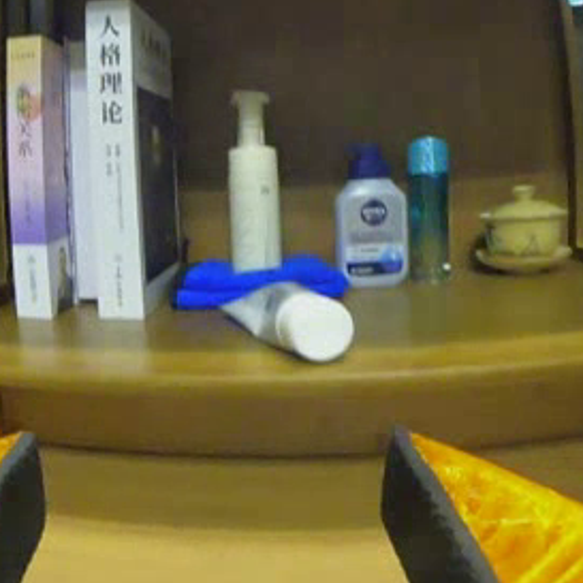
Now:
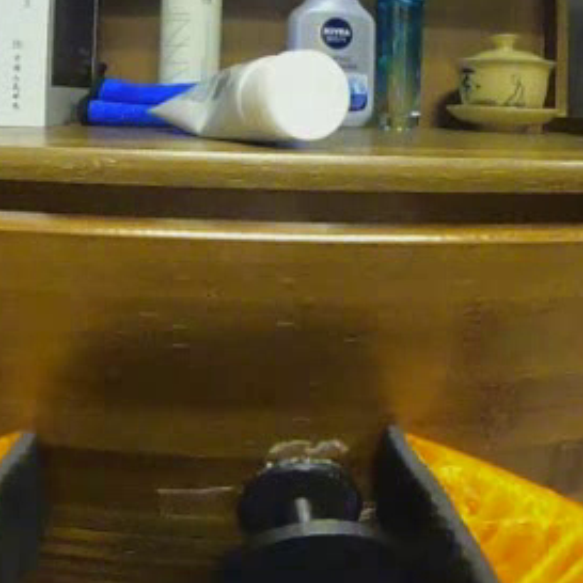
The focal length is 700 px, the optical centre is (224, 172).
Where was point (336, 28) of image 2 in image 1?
[373, 208]
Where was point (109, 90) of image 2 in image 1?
[193, 279]
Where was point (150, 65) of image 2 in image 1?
[225, 245]
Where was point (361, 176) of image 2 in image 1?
[372, 387]
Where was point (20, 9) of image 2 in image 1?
[116, 231]
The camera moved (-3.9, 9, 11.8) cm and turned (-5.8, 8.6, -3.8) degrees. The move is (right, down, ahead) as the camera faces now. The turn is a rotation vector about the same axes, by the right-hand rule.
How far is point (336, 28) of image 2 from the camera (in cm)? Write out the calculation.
Same point in image 1: (373, 208)
Lens distortion: too large to triangulate
Depth: about 46.0 cm
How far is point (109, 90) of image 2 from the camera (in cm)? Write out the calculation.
Same point in image 1: (193, 279)
Lens distortion: too large to triangulate
Depth: about 41.0 cm
